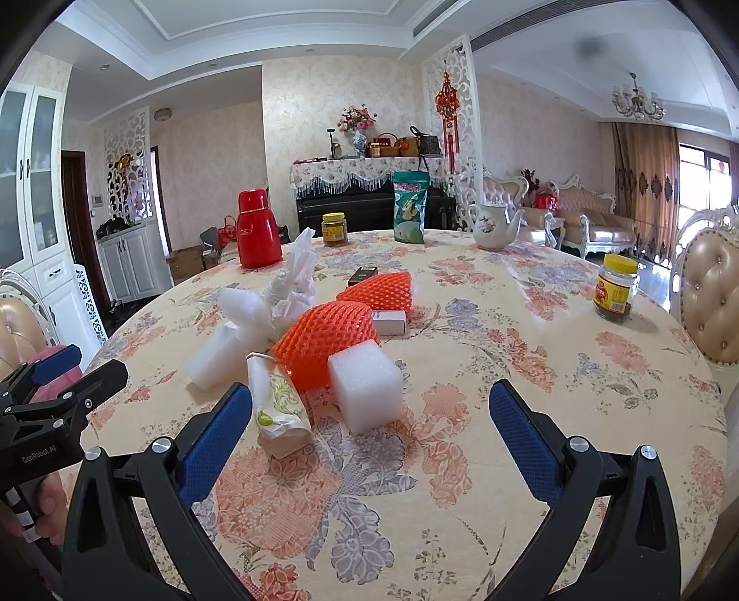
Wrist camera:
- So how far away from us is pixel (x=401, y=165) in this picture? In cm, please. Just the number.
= 253
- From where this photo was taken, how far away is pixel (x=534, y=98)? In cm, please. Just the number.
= 280
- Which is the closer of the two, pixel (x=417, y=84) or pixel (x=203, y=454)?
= pixel (x=203, y=454)
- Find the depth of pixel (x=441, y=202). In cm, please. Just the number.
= 269
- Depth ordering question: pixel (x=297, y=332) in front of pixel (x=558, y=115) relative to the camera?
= yep
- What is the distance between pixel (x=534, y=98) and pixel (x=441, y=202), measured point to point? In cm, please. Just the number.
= 257
